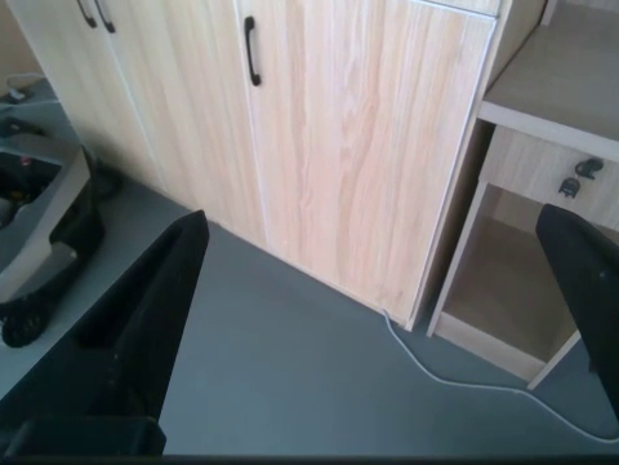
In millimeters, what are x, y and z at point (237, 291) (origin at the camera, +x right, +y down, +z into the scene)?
(-196, 160, 1176)

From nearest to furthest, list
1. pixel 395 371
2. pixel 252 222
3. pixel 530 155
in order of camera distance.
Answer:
1. pixel 530 155
2. pixel 395 371
3. pixel 252 222

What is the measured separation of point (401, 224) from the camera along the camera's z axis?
2.754 feet

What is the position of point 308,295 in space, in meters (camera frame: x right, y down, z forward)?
(-0.003, 0.170, 1.165)

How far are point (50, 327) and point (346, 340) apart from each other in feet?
2.457

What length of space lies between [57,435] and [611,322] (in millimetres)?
110

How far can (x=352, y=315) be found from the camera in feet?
3.697

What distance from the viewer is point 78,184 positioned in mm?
1154

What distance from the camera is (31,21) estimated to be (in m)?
1.121

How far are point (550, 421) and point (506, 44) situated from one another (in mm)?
830

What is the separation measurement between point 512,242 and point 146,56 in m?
1.001

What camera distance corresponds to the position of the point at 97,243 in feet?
4.085

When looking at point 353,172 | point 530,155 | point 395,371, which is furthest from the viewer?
point 395,371

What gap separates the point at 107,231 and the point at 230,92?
2.227 ft

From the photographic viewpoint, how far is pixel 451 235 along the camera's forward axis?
87.4 cm

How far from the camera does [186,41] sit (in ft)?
2.812

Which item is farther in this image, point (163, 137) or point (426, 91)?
point (163, 137)

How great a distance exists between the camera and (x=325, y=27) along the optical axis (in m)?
0.666

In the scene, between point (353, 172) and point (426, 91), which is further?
point (353, 172)

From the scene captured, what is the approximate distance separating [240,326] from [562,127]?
0.845 metres

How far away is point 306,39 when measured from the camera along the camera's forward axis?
2.292ft

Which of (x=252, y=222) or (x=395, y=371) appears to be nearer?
(x=395, y=371)

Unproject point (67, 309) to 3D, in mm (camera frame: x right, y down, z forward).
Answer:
(-632, 201, 1147)
